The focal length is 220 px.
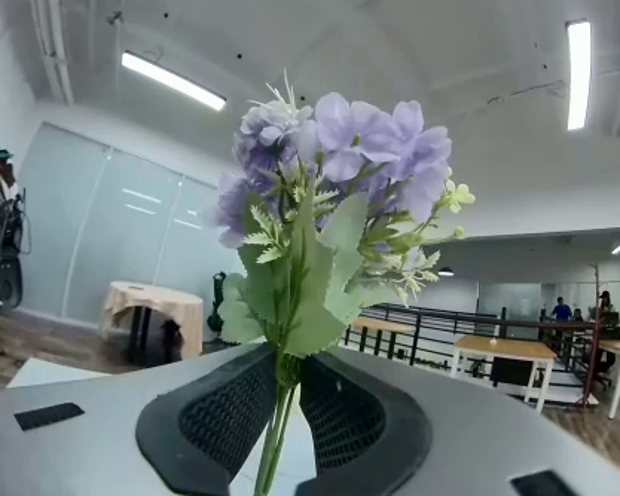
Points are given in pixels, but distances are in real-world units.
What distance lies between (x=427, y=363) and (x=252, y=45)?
5088 millimetres

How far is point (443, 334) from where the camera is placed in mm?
3481

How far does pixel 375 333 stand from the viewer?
3.272 metres

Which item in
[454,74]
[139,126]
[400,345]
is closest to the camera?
[454,74]

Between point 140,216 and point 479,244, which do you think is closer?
point 140,216

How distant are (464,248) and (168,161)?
211.57 inches

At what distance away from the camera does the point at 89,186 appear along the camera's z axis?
207.5 cm

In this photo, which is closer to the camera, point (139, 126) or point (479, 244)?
point (139, 126)

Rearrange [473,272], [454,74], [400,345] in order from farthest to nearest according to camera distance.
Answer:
[473,272]
[400,345]
[454,74]

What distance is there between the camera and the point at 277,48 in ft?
7.052

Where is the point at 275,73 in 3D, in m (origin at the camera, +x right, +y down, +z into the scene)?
(-0.420, -2.354, 2.524)

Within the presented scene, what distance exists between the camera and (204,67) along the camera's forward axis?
2302 mm

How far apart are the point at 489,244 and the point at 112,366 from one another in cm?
574.0

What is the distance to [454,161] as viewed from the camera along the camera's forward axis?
3.094 meters

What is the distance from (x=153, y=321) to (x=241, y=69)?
11.578ft

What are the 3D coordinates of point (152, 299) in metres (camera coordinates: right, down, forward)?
(-1.400, 0.477, 1.717)

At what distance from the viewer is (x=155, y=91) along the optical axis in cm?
238.7

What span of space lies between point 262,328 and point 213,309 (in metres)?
3.189

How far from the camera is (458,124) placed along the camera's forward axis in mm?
2848

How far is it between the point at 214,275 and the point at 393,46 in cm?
366.8

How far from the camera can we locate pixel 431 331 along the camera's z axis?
11.849 ft

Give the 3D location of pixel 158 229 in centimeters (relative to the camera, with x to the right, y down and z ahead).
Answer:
(-210.4, -24.6, 271.8)

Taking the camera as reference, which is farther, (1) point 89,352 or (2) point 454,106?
(2) point 454,106
